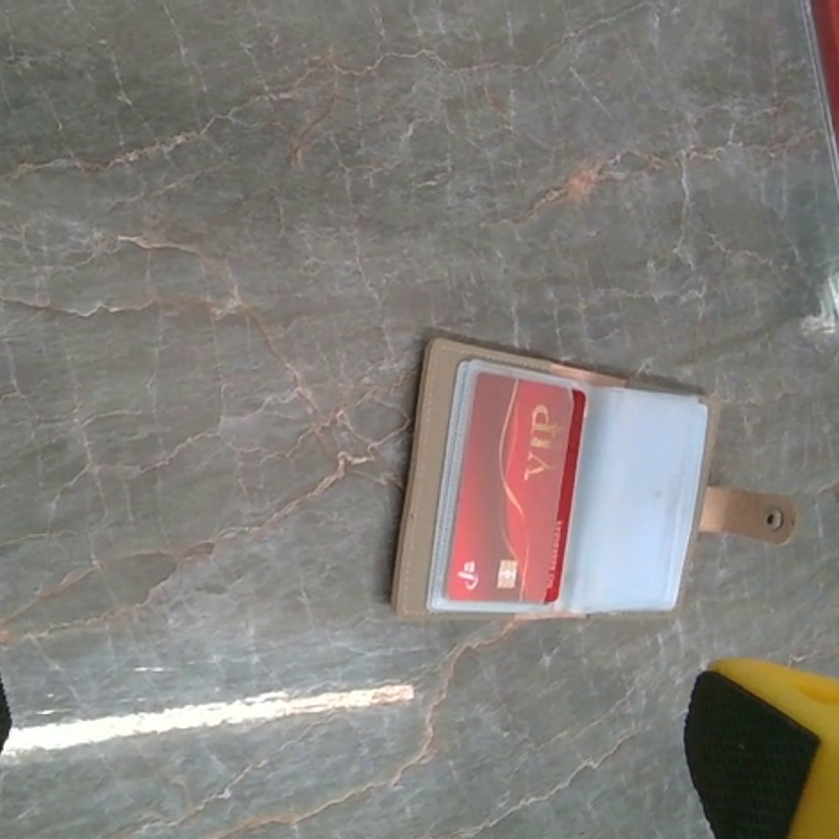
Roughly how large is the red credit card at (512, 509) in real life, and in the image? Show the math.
Actual span ≈ 8.5 cm
Opposite edges: (500, 600), (530, 381)
Span in pixels = sqrt((530 - 500)^2 + (600 - 381)^2) = 221 px
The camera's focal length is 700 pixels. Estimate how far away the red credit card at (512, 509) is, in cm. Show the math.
Distance from the camera = focal length * actual span / span in pixels = 700 * 8.5 / 221 = 26.9 cm
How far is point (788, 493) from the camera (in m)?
0.359
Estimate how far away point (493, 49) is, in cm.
26.4
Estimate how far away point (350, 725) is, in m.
0.260
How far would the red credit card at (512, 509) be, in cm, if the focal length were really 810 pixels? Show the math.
Distance from the camera = focal length * actual span / span in pixels = 810 * 8.5 / 221 = 31.2 cm
